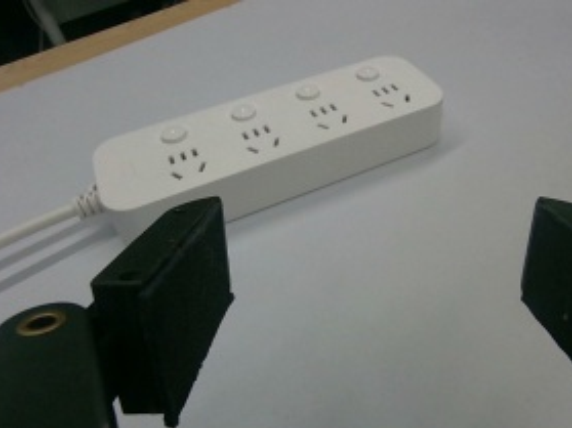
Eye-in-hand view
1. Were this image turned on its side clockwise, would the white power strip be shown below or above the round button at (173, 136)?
below
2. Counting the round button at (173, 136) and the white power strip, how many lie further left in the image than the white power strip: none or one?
one
